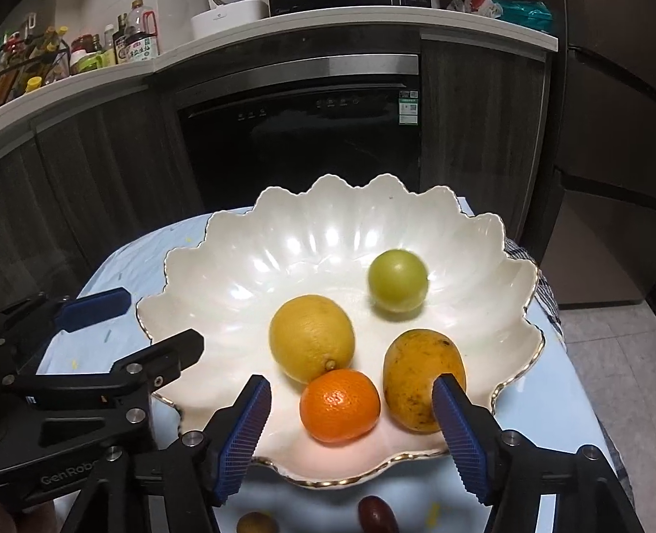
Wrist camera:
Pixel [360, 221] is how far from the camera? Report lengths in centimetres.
30.5 cm
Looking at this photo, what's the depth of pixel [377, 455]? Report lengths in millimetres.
122 mm
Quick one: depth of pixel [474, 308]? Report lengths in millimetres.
205 mm
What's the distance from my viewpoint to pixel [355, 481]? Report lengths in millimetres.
90 mm
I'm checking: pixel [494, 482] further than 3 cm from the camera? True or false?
True
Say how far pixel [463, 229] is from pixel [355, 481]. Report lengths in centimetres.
21.5 cm
